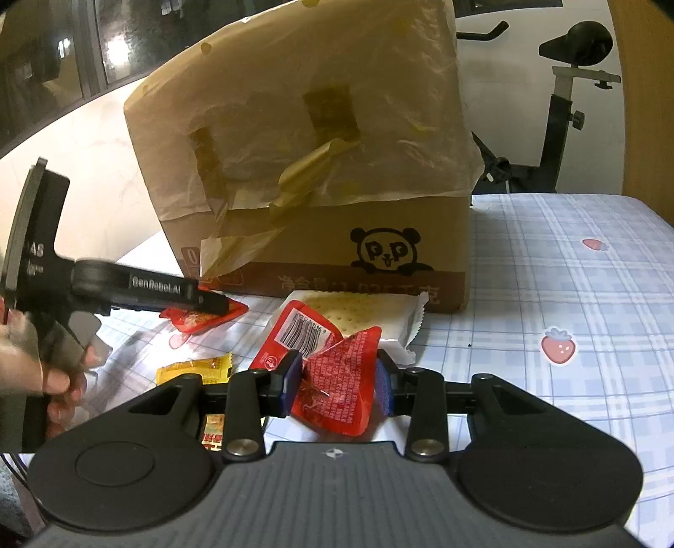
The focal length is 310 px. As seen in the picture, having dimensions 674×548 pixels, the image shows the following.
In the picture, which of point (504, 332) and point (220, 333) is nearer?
point (504, 332)

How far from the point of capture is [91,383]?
21.6cm

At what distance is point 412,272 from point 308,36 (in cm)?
16.1

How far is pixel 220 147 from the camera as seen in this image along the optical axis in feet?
0.669

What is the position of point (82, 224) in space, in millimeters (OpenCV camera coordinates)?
(-951, -203, 882)

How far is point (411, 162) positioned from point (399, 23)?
0.079 meters

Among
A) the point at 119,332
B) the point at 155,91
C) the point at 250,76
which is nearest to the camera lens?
the point at 250,76

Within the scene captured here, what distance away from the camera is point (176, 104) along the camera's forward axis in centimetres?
19.6

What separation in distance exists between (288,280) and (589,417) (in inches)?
9.21

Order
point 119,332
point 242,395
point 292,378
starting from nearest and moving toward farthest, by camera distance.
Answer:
point 242,395 → point 292,378 → point 119,332

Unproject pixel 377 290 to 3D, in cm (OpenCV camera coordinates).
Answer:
(3.0, 0.9, 22.3)

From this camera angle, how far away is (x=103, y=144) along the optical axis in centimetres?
83.1

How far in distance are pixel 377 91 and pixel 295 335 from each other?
0.137m

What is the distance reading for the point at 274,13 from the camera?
5.17 inches

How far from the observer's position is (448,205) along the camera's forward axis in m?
0.168

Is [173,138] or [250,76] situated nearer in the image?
[250,76]

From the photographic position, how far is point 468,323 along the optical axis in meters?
0.198

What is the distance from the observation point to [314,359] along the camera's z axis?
0.136m

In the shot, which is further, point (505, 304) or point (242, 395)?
point (505, 304)

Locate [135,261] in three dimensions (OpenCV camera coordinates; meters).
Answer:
(-0.354, -0.029, 0.471)

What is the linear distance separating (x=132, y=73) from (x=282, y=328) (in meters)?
1.387

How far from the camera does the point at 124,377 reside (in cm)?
21.9

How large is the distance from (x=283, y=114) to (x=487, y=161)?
753mm
